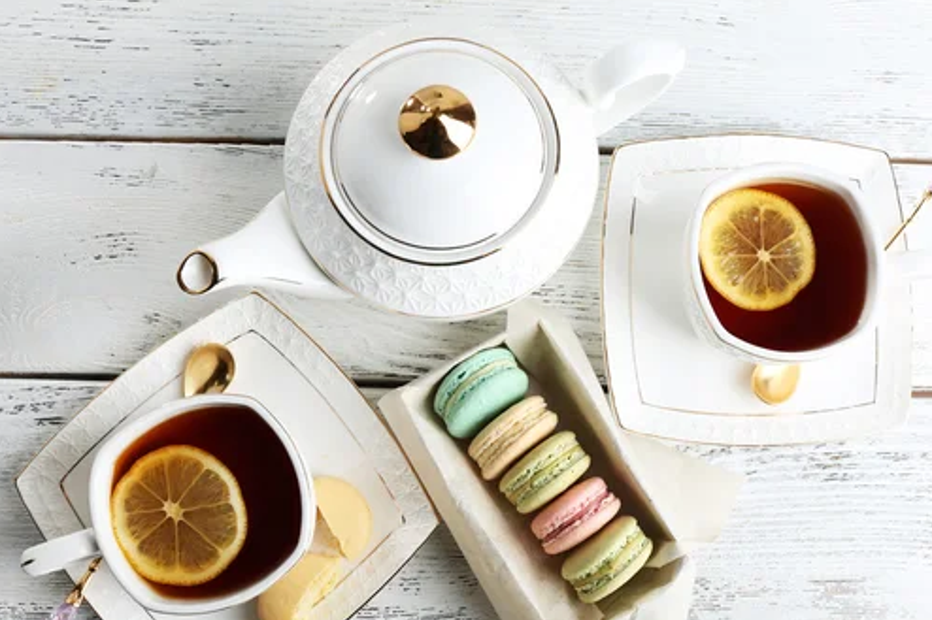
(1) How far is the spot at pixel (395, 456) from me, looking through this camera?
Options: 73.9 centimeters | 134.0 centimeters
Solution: 73.9 centimeters
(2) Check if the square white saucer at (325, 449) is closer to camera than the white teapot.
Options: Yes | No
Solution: No
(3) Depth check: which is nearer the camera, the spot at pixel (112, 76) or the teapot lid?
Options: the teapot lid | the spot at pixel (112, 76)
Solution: the teapot lid
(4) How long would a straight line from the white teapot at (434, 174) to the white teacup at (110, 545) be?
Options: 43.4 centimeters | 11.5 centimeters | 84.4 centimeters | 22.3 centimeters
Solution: 22.3 centimeters
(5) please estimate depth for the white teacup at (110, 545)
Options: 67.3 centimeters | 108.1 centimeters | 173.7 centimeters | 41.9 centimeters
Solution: 67.3 centimeters
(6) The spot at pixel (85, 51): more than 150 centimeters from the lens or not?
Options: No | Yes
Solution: No
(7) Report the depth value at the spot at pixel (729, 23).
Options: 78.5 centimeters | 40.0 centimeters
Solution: 78.5 centimeters
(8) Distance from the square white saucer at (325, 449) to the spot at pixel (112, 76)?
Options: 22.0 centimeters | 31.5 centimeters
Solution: 22.0 centimeters
